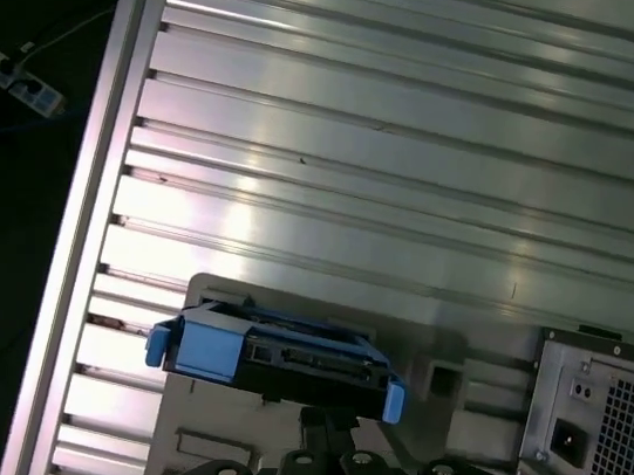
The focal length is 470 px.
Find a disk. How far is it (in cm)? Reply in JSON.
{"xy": [275, 356], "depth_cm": 20.6}
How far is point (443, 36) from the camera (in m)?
0.373
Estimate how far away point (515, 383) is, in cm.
36.0
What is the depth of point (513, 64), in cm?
37.2
